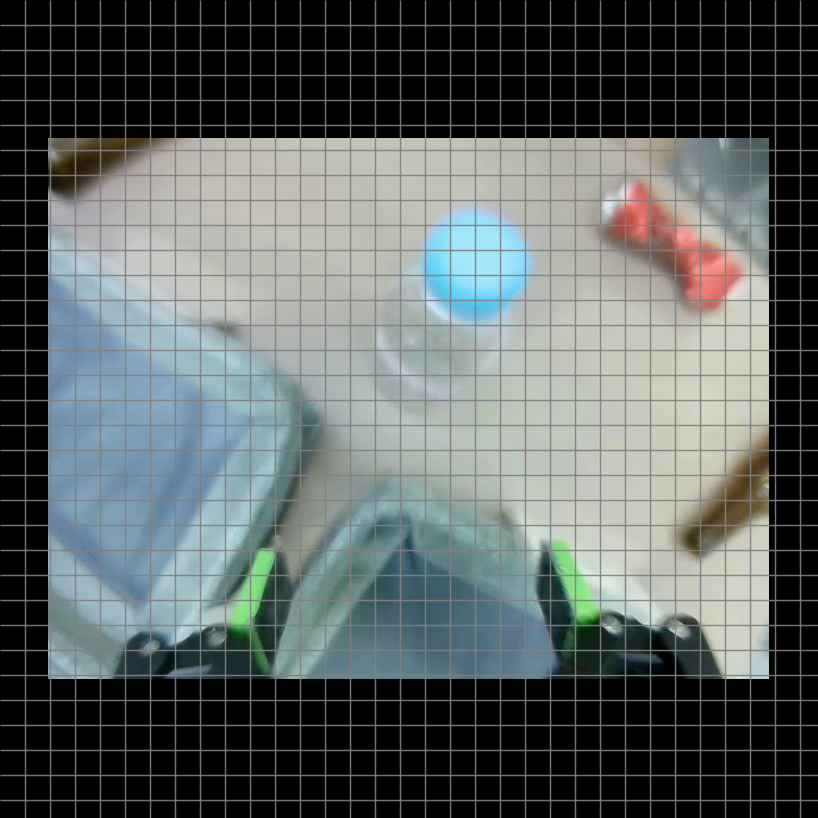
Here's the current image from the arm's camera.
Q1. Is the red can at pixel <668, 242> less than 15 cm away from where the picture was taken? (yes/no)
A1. No.

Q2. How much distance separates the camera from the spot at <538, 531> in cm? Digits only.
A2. 27.7

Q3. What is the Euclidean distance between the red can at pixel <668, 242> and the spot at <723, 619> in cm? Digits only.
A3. 31.4

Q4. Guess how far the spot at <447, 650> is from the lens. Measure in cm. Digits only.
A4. 26.8

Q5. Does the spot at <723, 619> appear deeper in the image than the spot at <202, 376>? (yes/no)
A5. Yes.

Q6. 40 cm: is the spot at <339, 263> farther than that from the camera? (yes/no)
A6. No.

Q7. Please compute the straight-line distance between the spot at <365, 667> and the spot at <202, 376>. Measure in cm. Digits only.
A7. 21.2

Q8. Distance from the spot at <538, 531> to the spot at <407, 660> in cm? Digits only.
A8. 12.1

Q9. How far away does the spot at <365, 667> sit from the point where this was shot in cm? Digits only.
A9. 26.2

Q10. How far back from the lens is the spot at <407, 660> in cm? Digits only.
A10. 26.5

